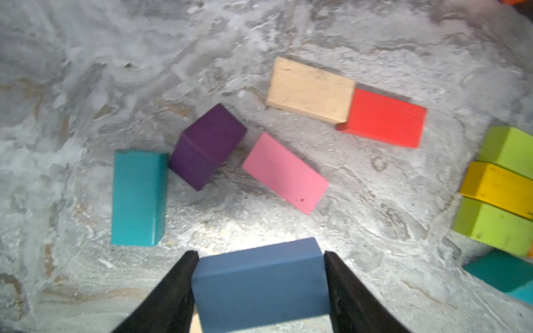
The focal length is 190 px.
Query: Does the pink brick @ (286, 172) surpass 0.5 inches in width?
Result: yes
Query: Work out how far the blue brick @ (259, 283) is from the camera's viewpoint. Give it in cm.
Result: 8.1 centimetres
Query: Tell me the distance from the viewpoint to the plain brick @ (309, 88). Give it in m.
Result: 0.131 metres
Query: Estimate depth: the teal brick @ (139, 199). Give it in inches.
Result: 4.9 inches
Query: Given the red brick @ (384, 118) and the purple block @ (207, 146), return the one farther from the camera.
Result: the red brick
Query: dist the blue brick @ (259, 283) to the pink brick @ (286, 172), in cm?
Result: 6.9 centimetres
